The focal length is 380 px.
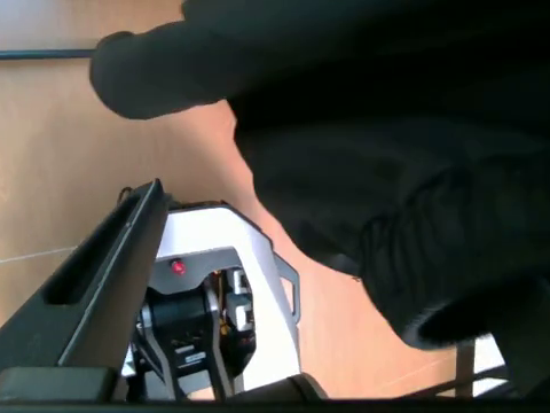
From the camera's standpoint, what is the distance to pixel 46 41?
2.962ft

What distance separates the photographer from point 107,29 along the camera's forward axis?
3.101ft

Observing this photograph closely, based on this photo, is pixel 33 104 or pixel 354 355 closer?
pixel 33 104

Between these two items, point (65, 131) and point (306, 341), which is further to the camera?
point (306, 341)

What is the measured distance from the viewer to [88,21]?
930 millimetres

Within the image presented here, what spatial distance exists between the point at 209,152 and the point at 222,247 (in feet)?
1.115

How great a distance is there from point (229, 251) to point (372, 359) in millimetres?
954

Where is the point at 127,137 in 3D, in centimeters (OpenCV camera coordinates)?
(-40.0, -18.9, 102.1)

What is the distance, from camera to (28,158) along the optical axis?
36.80 inches

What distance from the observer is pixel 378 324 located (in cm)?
150.4

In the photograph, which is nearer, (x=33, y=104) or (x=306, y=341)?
(x=33, y=104)

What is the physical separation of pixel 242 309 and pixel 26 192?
0.623 meters

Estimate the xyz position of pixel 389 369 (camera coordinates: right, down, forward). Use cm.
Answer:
(48.3, 69.3, 158.8)

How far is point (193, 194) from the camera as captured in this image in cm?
112.2

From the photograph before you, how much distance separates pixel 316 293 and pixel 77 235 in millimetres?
802

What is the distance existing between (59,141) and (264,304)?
666mm

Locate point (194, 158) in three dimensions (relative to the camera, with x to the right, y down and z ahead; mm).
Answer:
(-238, -141, 1105)

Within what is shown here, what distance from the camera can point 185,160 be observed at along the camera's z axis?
3.592 feet

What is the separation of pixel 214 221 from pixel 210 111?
0.374 meters

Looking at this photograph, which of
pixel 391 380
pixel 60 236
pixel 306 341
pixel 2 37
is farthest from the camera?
pixel 391 380

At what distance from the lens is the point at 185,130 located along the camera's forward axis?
1079 millimetres

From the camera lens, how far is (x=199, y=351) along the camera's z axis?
864mm

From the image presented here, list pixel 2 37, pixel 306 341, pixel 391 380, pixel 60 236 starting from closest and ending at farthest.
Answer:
pixel 2 37 → pixel 60 236 → pixel 306 341 → pixel 391 380
